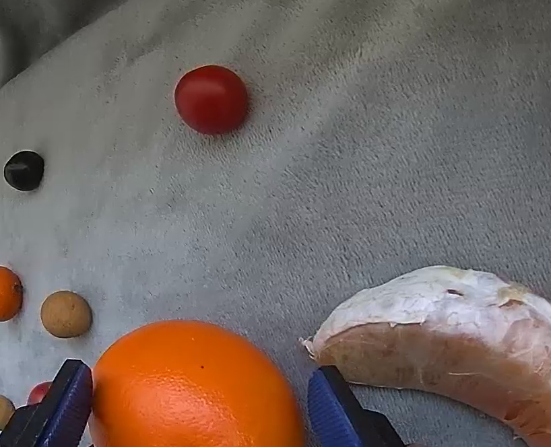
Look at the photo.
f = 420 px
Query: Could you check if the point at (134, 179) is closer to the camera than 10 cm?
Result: no
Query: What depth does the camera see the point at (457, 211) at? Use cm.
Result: 11.0 cm
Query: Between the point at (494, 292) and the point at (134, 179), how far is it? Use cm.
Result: 14.7 cm
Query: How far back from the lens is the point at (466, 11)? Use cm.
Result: 10.5 cm
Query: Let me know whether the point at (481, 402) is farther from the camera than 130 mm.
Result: no
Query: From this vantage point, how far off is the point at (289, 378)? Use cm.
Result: 13.6 cm
